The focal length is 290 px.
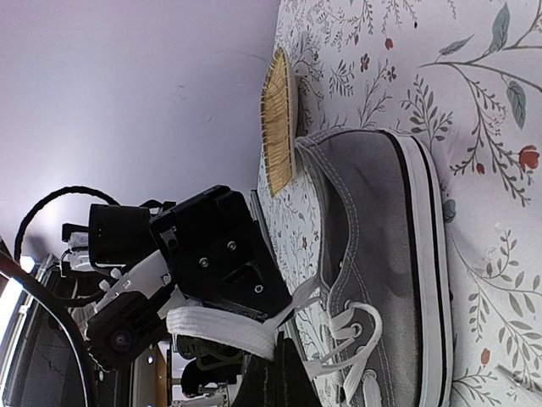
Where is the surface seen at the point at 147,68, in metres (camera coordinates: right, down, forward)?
(-0.292, -0.312, 0.586)

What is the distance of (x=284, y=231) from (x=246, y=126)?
1.140 feet

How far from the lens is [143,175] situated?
74.1 cm

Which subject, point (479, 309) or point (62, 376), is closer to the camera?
point (479, 309)

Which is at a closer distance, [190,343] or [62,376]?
[190,343]

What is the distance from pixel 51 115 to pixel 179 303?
2.307 ft

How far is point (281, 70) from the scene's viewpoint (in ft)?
1.403

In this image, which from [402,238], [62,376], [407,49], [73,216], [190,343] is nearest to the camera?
[402,238]

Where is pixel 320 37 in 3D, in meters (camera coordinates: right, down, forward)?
(0.061, -0.205, 0.319)

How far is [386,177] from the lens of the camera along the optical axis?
0.514 ft

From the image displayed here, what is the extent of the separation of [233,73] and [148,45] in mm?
215

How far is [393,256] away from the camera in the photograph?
0.150m

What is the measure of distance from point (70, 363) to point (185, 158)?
414.8 cm

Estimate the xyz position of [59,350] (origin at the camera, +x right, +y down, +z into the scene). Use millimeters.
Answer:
(-3003, 2104, 2934)

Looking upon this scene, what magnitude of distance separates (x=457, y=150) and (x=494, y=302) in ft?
0.278

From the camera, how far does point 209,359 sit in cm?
228.1

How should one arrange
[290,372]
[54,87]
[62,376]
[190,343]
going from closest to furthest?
[290,372]
[54,87]
[190,343]
[62,376]

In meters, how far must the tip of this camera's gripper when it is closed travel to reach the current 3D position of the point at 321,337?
0.268

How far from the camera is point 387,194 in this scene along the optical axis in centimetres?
15.6

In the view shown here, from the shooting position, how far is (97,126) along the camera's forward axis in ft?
2.074

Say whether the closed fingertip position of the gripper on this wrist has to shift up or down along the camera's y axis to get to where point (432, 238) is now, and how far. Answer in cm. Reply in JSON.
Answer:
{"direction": "up", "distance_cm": 3.1}

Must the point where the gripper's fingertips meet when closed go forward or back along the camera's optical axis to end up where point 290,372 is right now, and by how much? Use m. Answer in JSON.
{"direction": "back", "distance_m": 0.024}

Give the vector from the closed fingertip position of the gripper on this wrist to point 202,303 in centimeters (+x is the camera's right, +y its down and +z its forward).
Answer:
(-4.4, 1.0, 7.3)

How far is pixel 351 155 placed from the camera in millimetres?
168

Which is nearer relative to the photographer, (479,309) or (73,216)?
(479,309)

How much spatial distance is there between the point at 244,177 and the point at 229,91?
0.250 meters

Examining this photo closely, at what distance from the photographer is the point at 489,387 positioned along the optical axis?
0.099 m
